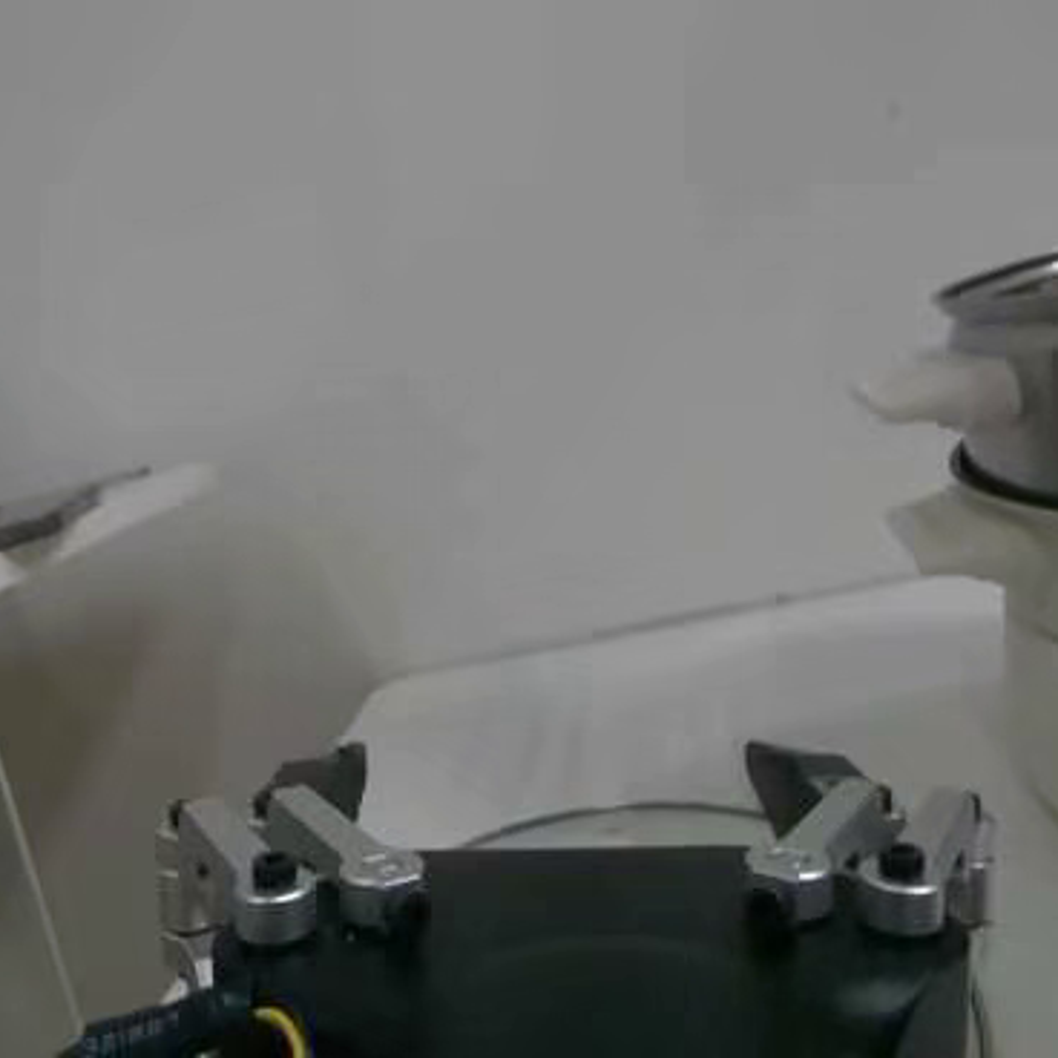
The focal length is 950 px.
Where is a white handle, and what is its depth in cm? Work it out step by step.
Pixel: (955, 392)
Endpoints: (876, 381), (1022, 400)
Size in pixels = √((1022 - 876)² + (400 - 381)²) = 147 px
Real size ≈ 5.3 cm
Distance from the camera = focal length · real size / size in pixels = 950 · 5.3 / 147 = 34.3 cm
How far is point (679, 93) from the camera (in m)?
0.64
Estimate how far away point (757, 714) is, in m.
0.55
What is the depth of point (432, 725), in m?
0.65
